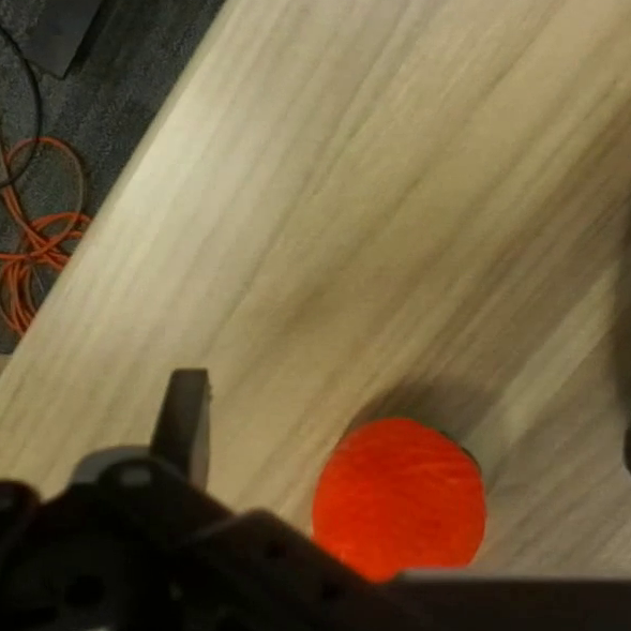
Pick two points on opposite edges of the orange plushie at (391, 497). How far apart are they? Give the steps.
Real size ~ 4.2 cm
Endpoints: (310, 512), (482, 482)
Size in the image = sqrt((482 - 310)**2 + (512 - 482)**2) = 175 px
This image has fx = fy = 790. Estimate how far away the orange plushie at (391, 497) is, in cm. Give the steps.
Depth = focal length * real size / size in the image = 790 * 4.2 / 175 = 19.0 cm
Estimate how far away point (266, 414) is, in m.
0.220
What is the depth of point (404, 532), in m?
0.180
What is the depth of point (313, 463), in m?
0.224
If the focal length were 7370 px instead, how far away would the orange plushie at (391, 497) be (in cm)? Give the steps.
Depth = focal length * real size / size in the image = 7370 * 4.2 / 175 = 176.9 cm
